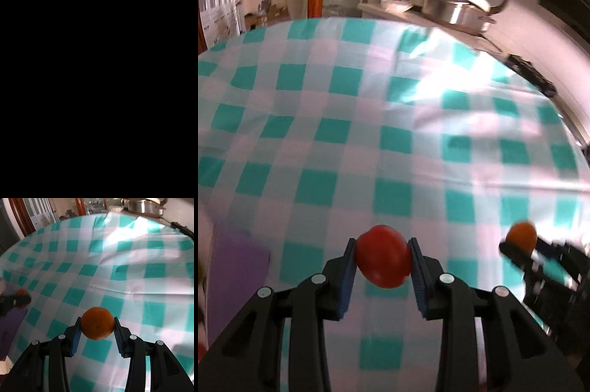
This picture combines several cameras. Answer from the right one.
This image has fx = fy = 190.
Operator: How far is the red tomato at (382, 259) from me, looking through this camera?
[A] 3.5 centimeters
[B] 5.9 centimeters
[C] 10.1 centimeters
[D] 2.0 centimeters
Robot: C
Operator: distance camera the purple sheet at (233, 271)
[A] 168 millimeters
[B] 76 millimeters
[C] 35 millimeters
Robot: A
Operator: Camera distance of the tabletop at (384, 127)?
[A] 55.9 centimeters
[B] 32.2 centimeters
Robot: B
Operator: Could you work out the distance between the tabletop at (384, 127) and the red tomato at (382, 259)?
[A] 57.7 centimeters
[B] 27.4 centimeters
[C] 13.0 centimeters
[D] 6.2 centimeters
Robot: B
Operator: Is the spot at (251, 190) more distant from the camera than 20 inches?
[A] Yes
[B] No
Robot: B
